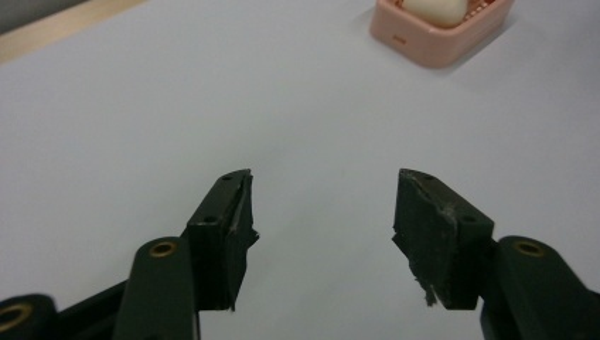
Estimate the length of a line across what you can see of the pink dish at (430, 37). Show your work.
True span ≈ 10.9 cm
Edge pixels: (372, 34), (488, 34)
Span in the image = 488 - 372 = 116 px
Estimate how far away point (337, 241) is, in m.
0.192
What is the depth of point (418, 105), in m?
0.252
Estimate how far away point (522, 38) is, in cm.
29.6
